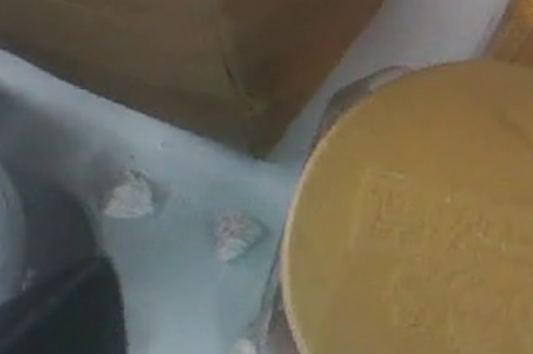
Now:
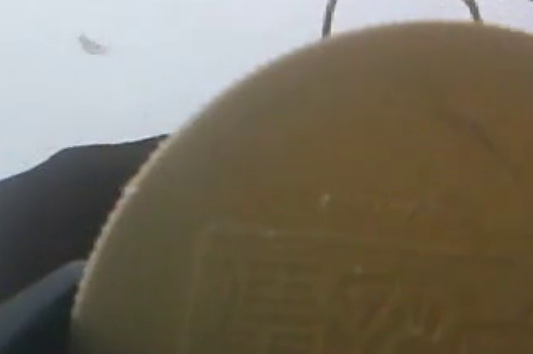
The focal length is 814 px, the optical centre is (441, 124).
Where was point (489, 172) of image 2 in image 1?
moved
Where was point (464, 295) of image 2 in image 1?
moved
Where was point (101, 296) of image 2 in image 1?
moved
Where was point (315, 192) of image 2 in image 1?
moved
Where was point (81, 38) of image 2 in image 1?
out of view
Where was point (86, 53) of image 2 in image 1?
out of view
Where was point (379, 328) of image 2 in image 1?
moved
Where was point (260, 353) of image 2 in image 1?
moved
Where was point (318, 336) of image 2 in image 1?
moved
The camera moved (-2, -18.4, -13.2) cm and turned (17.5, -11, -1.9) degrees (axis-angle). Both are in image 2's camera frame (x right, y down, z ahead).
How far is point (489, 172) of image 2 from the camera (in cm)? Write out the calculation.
In image 1: it moved, so can't triangulate
Estimated depth ~ 8.0 cm
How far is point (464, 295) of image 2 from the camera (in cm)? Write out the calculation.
In image 1: it moved, so can't triangulate
Estimated depth ~ 7.5 cm
